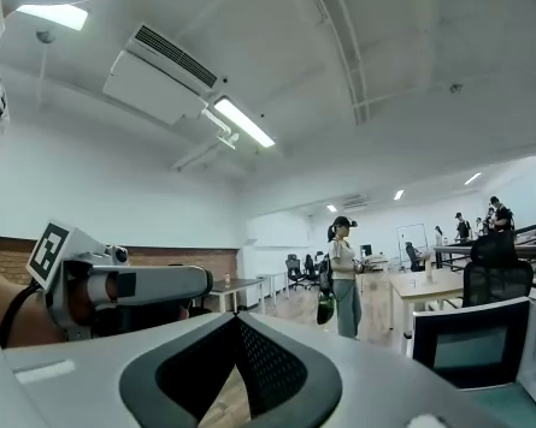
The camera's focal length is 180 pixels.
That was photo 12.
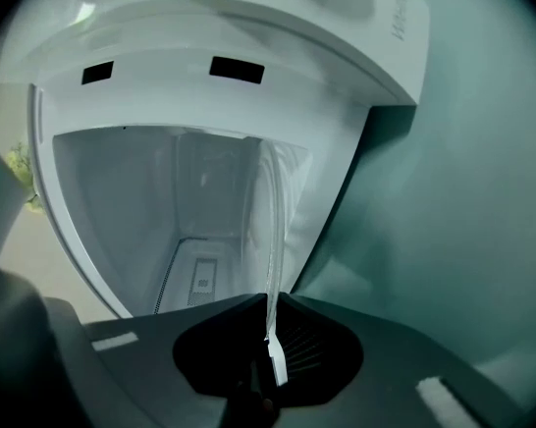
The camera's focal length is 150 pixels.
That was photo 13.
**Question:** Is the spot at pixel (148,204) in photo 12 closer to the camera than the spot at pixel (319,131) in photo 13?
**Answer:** No.

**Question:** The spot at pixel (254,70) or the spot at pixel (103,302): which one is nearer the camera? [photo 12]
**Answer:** The spot at pixel (103,302).

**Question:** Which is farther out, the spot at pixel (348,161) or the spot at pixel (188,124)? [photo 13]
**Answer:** The spot at pixel (348,161).

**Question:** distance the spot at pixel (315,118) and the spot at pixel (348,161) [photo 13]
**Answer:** 0.03 m.

